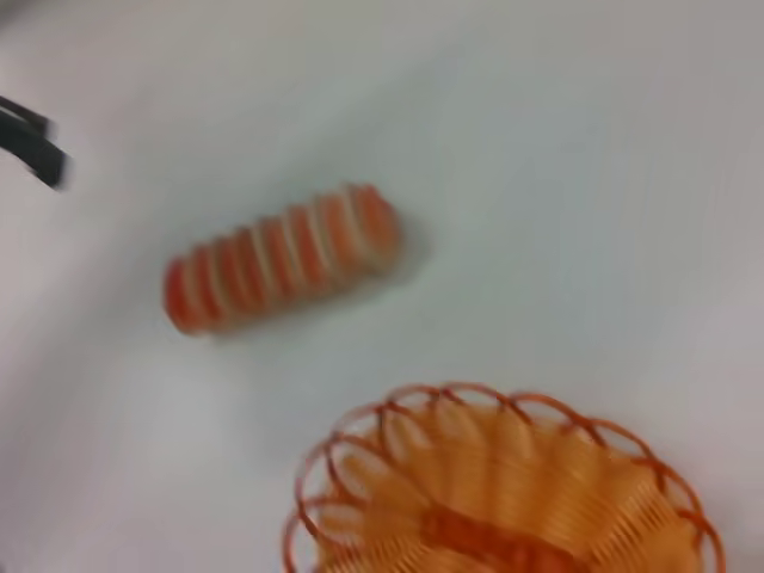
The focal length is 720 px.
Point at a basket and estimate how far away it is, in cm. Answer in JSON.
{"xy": [501, 490], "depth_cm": 32.7}
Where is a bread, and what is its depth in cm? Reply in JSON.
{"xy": [283, 272], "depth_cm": 40.6}
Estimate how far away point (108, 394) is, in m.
0.461
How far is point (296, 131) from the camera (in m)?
0.515
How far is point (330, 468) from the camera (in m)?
0.366
